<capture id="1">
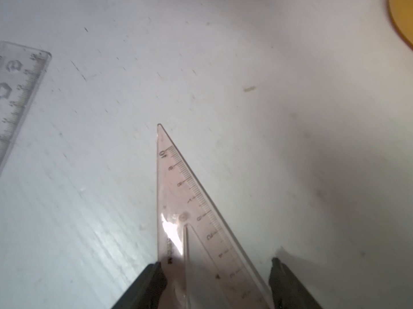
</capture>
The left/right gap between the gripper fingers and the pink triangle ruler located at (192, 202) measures 1.2 cm to the left.
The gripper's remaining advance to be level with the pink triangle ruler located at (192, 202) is 2.0 cm.
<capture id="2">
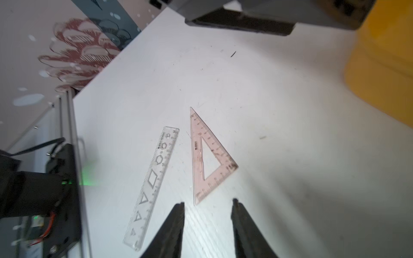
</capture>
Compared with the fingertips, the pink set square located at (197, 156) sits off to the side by 1.4 cm to the left.
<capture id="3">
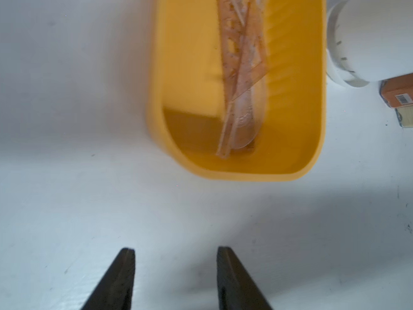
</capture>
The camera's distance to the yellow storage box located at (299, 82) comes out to 21.4 cm.
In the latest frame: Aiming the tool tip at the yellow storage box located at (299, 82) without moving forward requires 12.5 cm to the right and 3.7 cm up.
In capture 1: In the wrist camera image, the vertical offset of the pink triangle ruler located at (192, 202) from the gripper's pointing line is 2.5 cm up.
